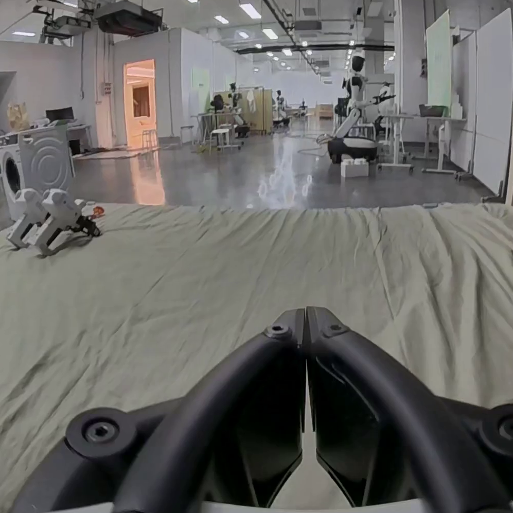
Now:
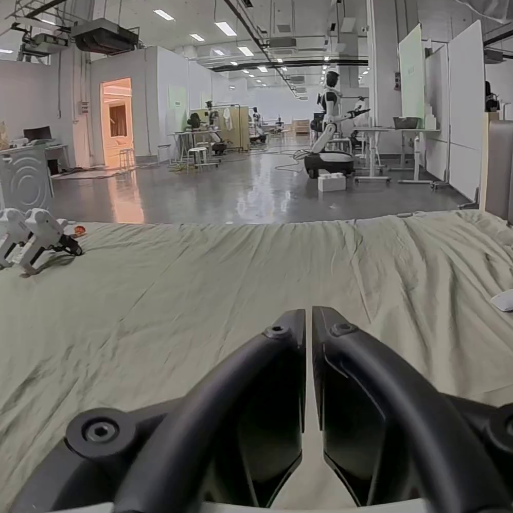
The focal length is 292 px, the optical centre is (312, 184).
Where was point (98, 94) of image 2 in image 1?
[121, 76]
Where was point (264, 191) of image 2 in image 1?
[286, 175]
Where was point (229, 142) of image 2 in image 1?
[252, 124]
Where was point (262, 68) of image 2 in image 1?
[286, 51]
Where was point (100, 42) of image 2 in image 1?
[123, 24]
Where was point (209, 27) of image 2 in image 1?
[234, 9]
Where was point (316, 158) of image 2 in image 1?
[339, 143]
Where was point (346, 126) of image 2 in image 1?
[371, 112]
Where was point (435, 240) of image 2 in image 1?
[461, 233]
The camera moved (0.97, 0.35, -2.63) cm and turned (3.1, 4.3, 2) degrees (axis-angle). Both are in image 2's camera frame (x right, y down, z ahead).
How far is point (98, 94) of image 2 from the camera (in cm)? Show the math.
Match in image 1: (121, 76)
Lens distortion: too large to triangulate
Estimated depth ~ 585.4 cm
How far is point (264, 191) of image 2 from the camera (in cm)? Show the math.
Match in image 1: (286, 175)
Lens distortion: small
Without the rotation = (286, 175) rotated by (-3.1, -4.3, -2) degrees = (264, 192)
Shift in y = 192 - 191 = 1 px, too small to triangulate
Estimated depth ~ 367.0 cm
